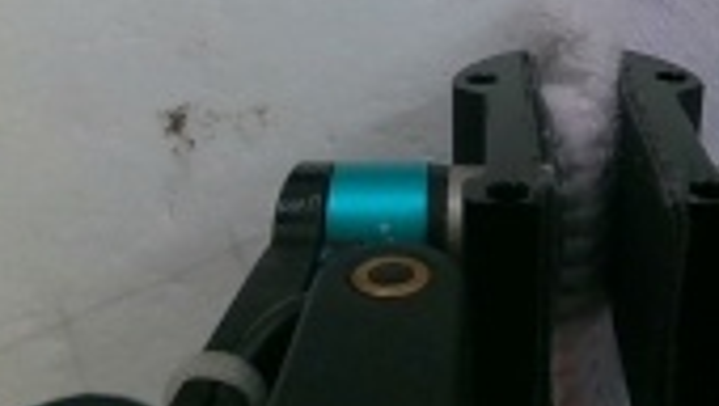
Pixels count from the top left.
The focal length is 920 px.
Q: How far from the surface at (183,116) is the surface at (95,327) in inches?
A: About 1.1 inches.
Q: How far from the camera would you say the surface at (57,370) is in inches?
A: Roughly 4.2 inches.
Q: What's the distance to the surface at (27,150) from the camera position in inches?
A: I'd say 4.5 inches.
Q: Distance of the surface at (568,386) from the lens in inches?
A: Close to 3.5 inches.
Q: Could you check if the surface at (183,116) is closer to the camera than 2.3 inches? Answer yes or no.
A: No.
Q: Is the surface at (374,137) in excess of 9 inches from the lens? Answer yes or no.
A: No.
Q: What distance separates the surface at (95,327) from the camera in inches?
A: 4.2 inches from the camera.
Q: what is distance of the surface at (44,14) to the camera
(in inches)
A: 4.8 inches, roughly.
